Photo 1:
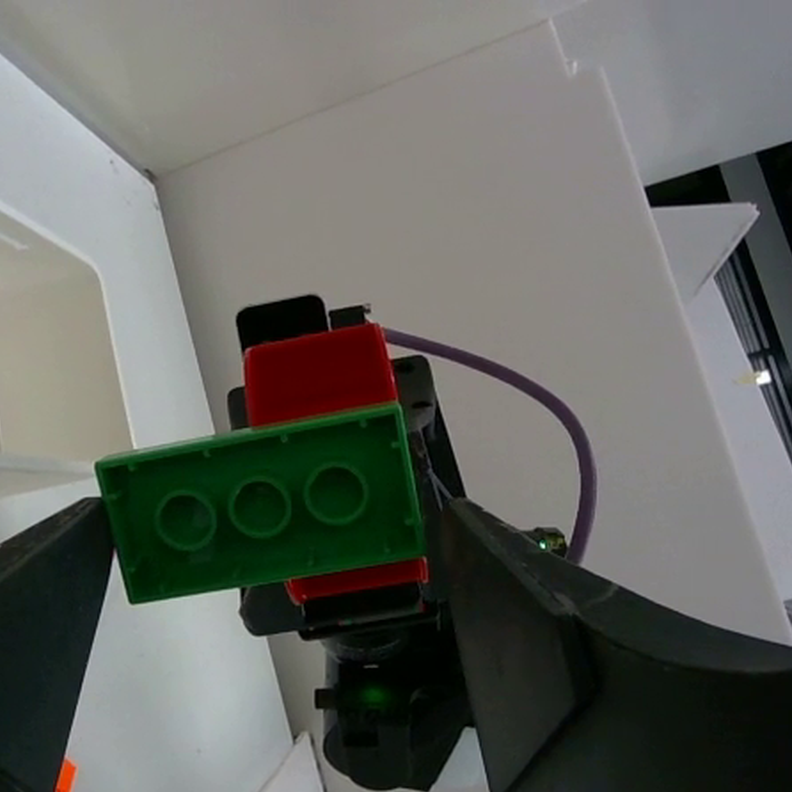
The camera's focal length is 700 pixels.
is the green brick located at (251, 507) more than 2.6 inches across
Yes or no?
no
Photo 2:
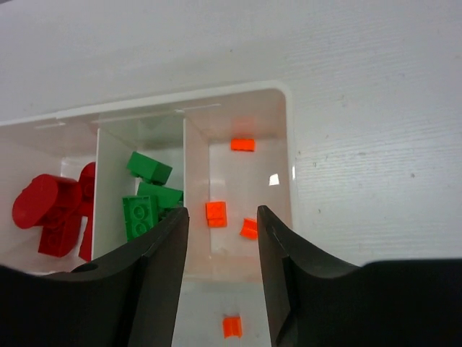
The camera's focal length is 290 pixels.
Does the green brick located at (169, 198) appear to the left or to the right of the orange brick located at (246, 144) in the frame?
left
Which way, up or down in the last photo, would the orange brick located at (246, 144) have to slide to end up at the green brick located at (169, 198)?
down
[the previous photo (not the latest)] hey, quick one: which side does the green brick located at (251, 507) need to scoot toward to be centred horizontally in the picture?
right
